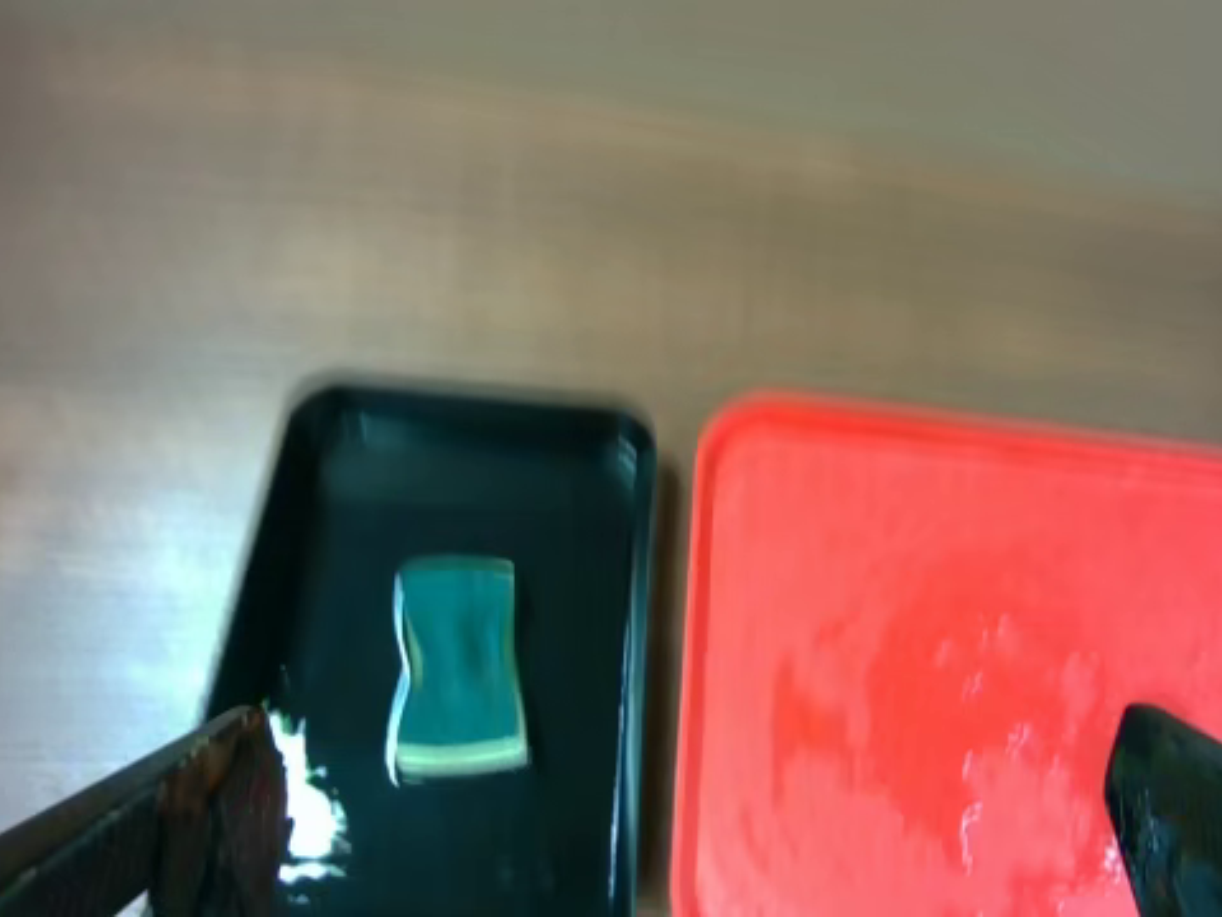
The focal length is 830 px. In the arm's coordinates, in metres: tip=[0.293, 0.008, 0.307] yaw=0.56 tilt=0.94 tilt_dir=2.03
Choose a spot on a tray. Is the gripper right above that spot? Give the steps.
Tray: pixel (418, 475)
Going straight down, the gripper lands at: (605, 854)
Offset right in the picture ≈ -0.111 m
Offset up in the picture ≈ 0.181 m
Picture right, in the arm's axes = (cos(yaw), sin(yaw)) = (cos(0.56), sin(0.56)) = (0.847, 0.531)
Picture up, in the arm's axes = (-sin(yaw), cos(yaw)) = (-0.531, 0.847)
Move = offset right * picture right + offset up * picture up = -0.111 * (0.847, 0.531) + 0.181 * (-0.531, 0.847) = (-0.190, 0.094) m
Goal = tip + move = (0.293, 0.008) + (-0.190, 0.094) = (0.103, 0.102) m
Distance to move = sqrt((-0.190)^2 + 0.094^2) = 0.212 m
Lined up (within 0.02 m)? 0.212 >= 0.02, so no
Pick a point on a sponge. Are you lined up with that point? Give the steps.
Sponge: pixel (456, 734)
Going straight down, the gripper lands at: (605, 854)
Offset right in the picture ≈ -0.069 m
Offset up in the picture ≈ 0.046 m
Picture right, in the arm's axes = (cos(yaw), sin(yaw)) = (cos(0.56), sin(0.56)) = (0.847, 0.531)
Picture up, in the arm's axes = (-sin(yaw), cos(yaw)) = (-0.531, 0.847)
Move = offset right * picture right + offset up * picture up = -0.069 * (0.847, 0.531) + 0.046 * (-0.531, 0.847) = (-0.083, 0.002) m
Goal = tip + move = (0.293, 0.008) + (-0.083, 0.002) = (0.210, 0.010) m
Distance to move = sqrt((-0.083)^2 + 0.002^2) = 0.083 m
Lined up (within 0.02 m)? 0.083 >= 0.02, so no
